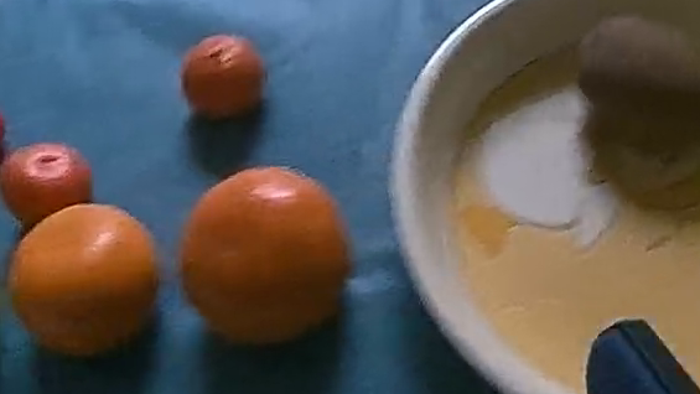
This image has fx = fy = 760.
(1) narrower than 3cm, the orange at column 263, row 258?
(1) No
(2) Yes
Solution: 1
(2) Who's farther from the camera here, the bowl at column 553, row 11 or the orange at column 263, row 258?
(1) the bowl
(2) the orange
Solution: 1
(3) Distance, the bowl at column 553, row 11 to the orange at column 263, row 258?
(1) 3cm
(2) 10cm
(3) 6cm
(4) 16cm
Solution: 4
